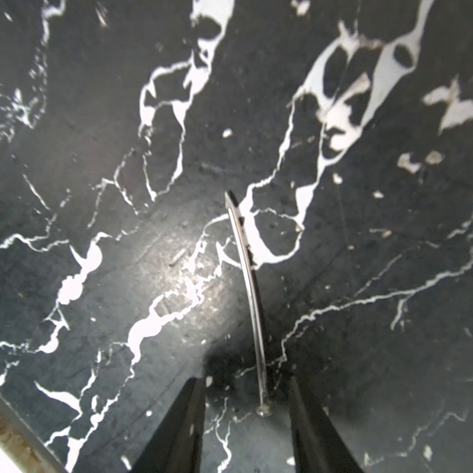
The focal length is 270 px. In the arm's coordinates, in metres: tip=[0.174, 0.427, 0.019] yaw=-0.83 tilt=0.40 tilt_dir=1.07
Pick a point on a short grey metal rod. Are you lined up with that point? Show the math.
Short grey metal rod: pixel (266, 405)
Going straight down, the gripper lands at: (250, 381)
Gap right in the picture ~ 0.007 m
Gap up in the picture ~ -0.008 m
Picture right, in the arm's axes = (cos(yaw), sin(yaw)) = (cos(-0.83), sin(-0.83)) = (0.675, -0.738)
Picture up, in the arm's axes = (-sin(yaw), cos(yaw)) = (0.738, 0.675)
Move = gap right * picture right + gap up * picture up = 0.007 * (0.675, -0.738) + (-0.008) * (0.738, 0.675) = (-0.001, -0.011) m
Target = tip + move = (0.174, 0.427) + (-0.001, -0.011) = (0.173, 0.416) m
Length of the move = sqrt((-0.001)**2 + (-0.011)**2) = 0.011 m
Lined up (within 0.02 m)? 0.011 < 0.02, so yes
